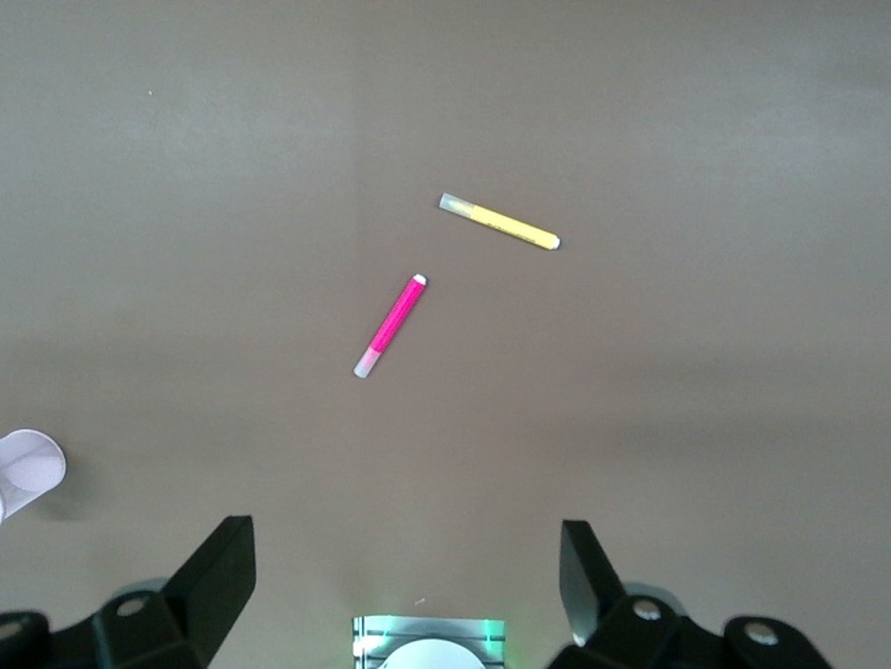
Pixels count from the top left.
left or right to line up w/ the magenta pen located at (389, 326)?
left
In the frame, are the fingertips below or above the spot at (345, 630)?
above
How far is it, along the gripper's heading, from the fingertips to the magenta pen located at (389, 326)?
44.1 cm
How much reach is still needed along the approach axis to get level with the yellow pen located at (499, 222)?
41.9 cm
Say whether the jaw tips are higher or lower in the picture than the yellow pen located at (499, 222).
lower
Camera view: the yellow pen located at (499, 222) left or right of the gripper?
right
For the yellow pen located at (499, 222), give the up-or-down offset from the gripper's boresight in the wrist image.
up 13.2 cm
